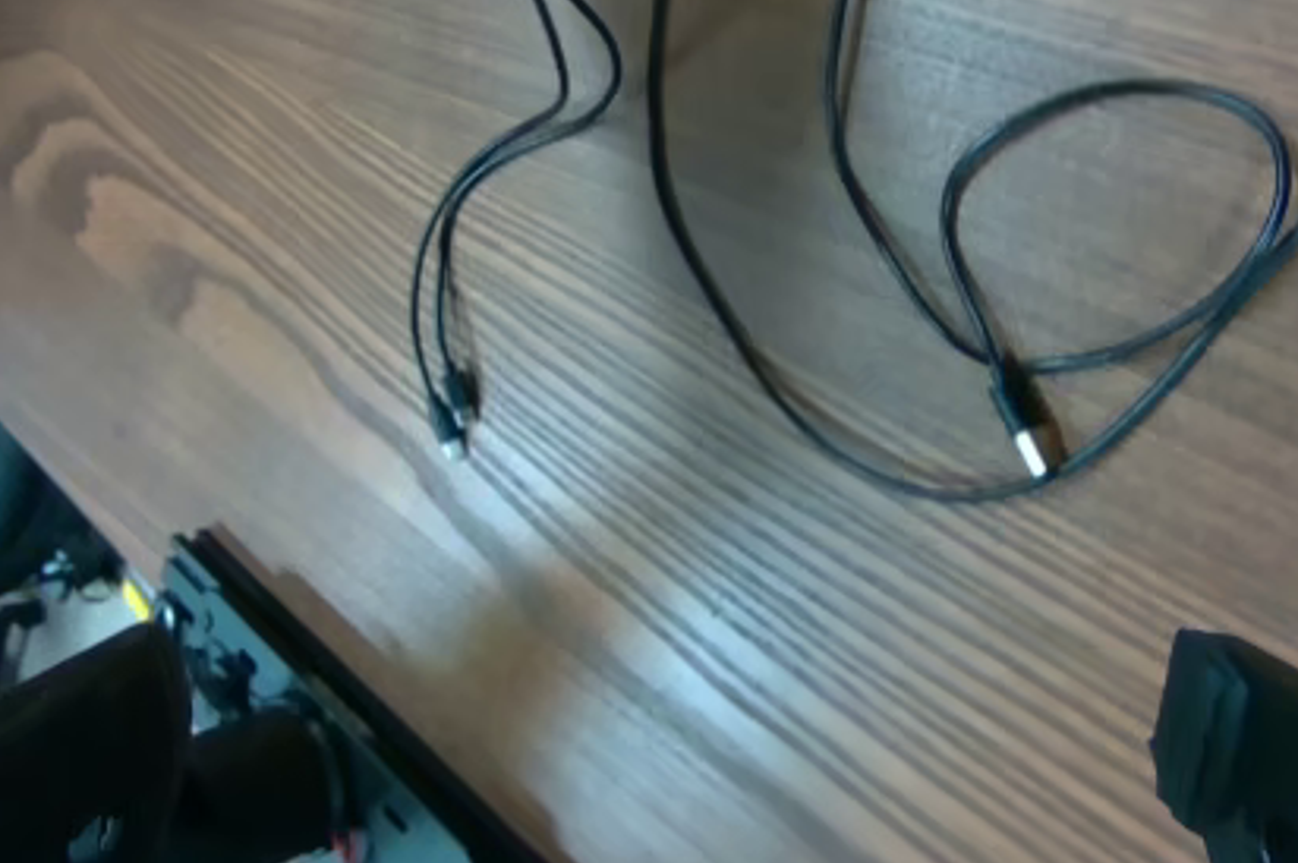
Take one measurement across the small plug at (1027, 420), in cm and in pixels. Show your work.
Actual size ≈ 3.2 cm
Endpoints: (1001, 366), (1051, 468)
Size in the image = √((1051 - 1001)² + (468 - 366)²) = 114 px
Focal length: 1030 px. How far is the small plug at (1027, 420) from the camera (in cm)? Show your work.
Distance = focal length × actual size / size in the image = 1030 × 3.2 / 114 = 28.9 cm
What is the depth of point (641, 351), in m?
0.38
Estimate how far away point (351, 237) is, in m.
0.47
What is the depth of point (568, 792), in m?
0.40
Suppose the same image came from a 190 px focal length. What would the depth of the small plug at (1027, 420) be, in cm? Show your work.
Distance = focal length × actual size / size in the image = 190 × 3.2 / 114 = 5.3 cm
